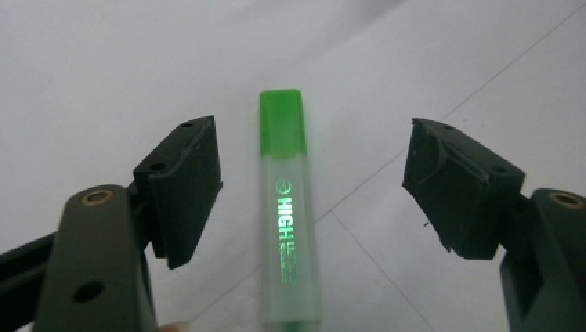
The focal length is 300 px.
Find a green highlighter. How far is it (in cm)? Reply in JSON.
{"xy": [292, 299], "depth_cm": 12.3}
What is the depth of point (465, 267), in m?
0.14
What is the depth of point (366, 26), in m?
0.20
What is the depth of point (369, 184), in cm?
15.6
